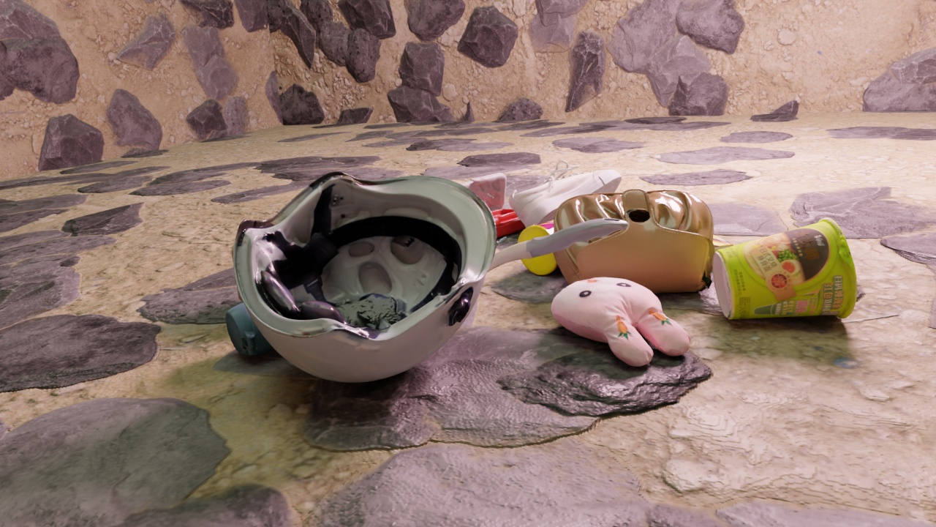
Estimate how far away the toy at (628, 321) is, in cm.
72.6
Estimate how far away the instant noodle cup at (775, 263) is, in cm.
74.3
